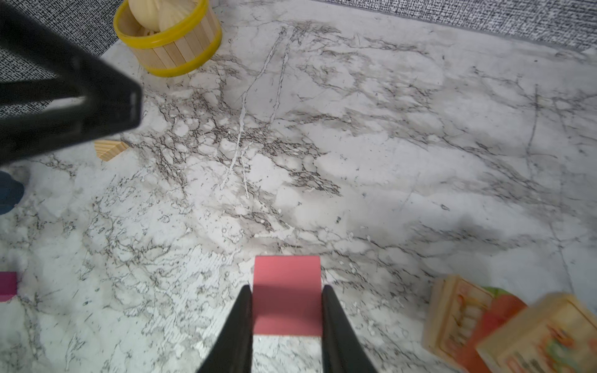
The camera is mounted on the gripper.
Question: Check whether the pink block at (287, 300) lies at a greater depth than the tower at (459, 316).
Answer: no

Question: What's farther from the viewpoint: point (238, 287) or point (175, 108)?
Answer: point (175, 108)

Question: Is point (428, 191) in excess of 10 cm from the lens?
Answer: yes

